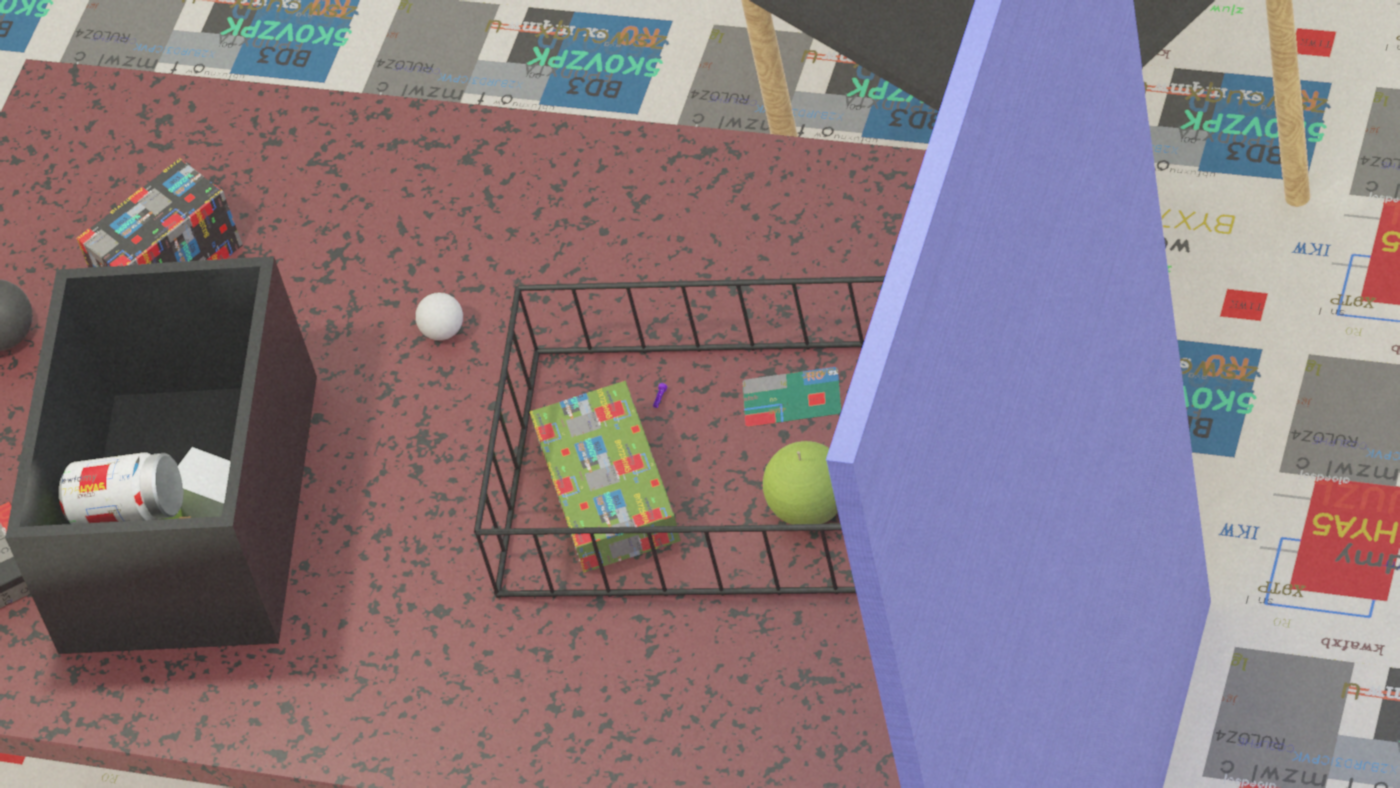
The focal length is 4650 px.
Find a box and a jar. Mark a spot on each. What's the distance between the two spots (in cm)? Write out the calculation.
Box: pixel (165, 223), depth: about 428.0 cm
Jar: pixel (121, 489), depth: about 400.8 cm
Gap in the image plane: about 24.0 cm
Depth gap = 428.0 - 400.8 = 27.2 cm
Distance = sqrt(gap in the image plane^2 + depth gap^2) = sqrt(24.0^2 + 27.2^2) = 36.3 cm
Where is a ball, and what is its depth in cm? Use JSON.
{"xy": [439, 316], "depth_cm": 420.9}
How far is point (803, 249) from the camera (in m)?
4.239
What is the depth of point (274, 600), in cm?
404.3
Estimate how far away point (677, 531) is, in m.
3.936
